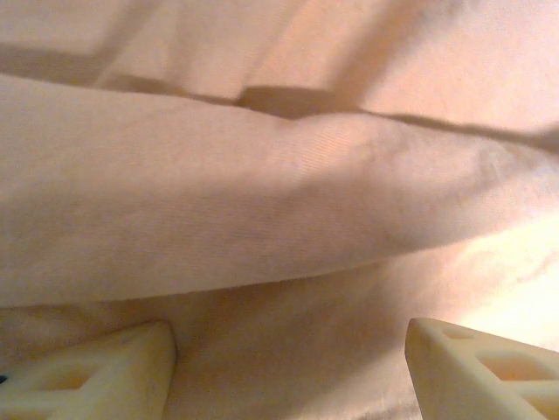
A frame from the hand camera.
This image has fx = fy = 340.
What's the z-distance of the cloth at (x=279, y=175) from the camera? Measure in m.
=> That's 0.084 m.
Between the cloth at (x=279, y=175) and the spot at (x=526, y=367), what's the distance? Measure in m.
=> Around 0.067 m, point to point.
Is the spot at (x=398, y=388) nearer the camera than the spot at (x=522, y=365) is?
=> Nope.
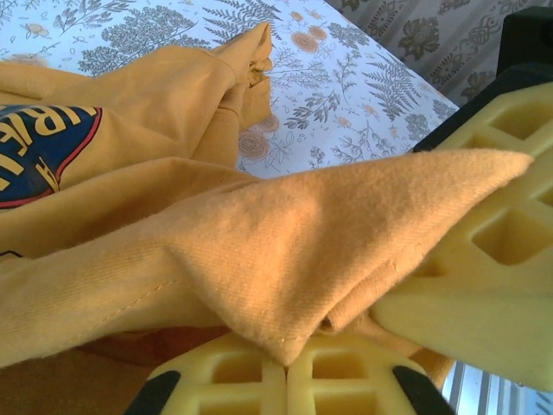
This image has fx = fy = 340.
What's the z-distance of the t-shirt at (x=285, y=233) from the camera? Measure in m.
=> That's 0.066 m.
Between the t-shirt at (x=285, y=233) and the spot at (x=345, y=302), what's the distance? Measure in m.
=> Around 0.018 m, point to point.
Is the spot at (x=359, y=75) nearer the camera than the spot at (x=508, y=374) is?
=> Nope.
